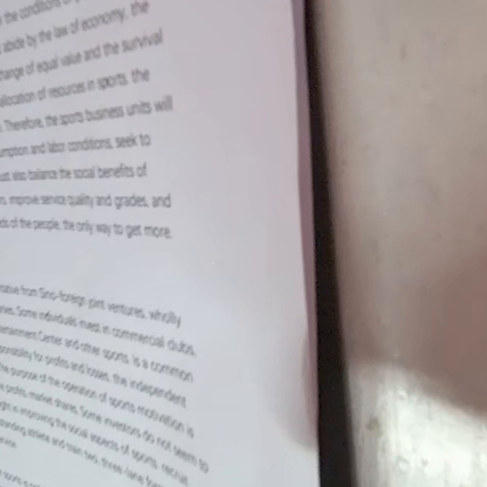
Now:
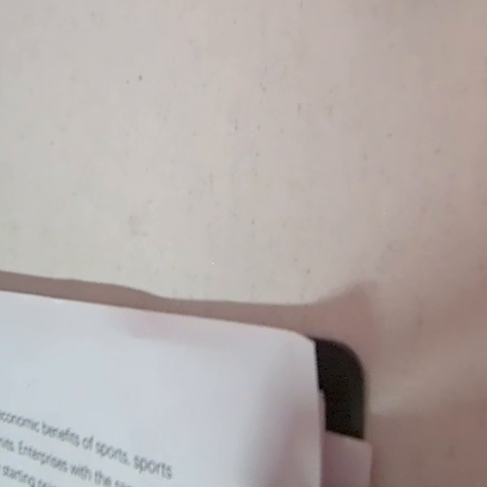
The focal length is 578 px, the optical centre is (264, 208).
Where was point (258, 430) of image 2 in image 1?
out of view
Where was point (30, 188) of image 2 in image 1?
out of view
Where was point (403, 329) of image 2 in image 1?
out of view
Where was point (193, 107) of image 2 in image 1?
out of view
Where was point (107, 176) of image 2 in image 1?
out of view
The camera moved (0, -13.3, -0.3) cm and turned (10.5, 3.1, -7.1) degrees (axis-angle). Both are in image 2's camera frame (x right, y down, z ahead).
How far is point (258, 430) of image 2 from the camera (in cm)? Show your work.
In image 1: out of view, so can't triangulate
Depth ~ 11.1 cm
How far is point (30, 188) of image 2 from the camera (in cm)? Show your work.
In image 1: out of view, so can't triangulate
Depth ~ 14.6 cm
